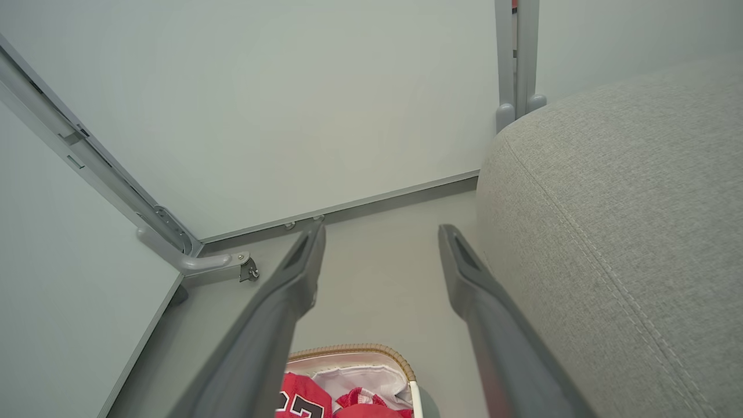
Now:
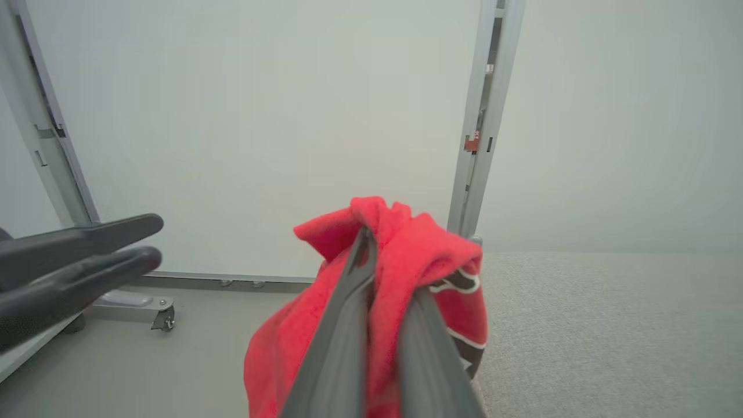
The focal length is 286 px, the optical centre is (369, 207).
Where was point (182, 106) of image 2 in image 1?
[170, 57]
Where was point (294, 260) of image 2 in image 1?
[344, 186]
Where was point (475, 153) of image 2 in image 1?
out of view
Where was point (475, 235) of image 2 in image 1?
[536, 95]
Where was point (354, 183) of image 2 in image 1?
[378, 79]
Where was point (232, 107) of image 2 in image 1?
[217, 36]
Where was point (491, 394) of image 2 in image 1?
[615, 248]
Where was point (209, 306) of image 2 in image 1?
[283, 250]
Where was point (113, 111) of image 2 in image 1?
[113, 91]
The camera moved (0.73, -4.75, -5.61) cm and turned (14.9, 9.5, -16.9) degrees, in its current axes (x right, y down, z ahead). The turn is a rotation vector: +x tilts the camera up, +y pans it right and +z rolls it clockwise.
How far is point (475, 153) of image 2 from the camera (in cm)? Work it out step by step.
In image 1: out of view, so can't triangulate
Depth by eye ≈ 66.2 cm
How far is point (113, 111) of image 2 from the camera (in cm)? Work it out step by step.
In image 1: (113, 91)
Lens distortion: too large to triangulate
Depth by eye ≈ 61.0 cm
